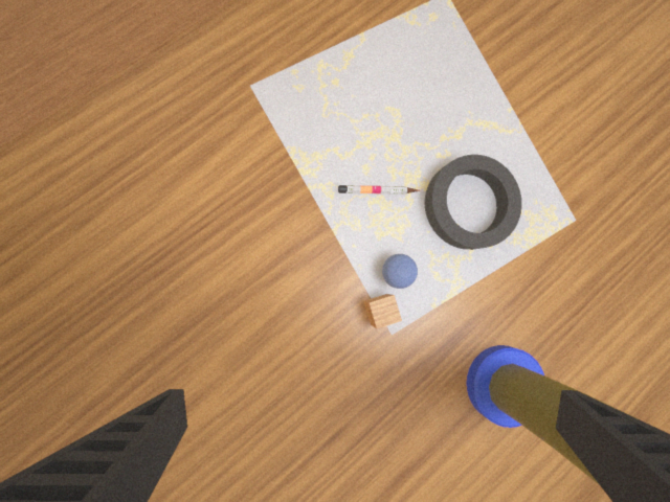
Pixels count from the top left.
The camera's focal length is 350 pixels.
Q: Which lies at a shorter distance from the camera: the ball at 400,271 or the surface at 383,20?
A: ball at 400,271
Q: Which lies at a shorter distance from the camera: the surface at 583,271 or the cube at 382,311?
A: cube at 382,311
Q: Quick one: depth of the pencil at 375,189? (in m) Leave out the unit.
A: 0.414
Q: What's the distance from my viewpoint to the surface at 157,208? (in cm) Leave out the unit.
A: 39.1
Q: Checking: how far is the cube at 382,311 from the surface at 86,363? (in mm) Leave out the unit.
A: 317
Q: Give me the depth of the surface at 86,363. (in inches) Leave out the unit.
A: 14.6
